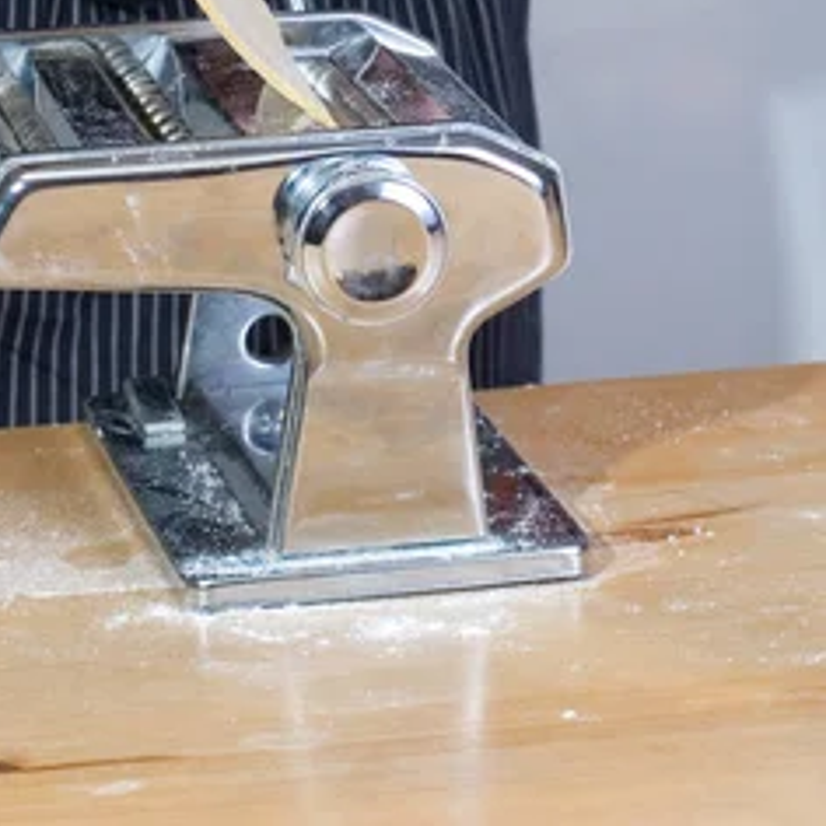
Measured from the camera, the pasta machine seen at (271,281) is 1.64m away.
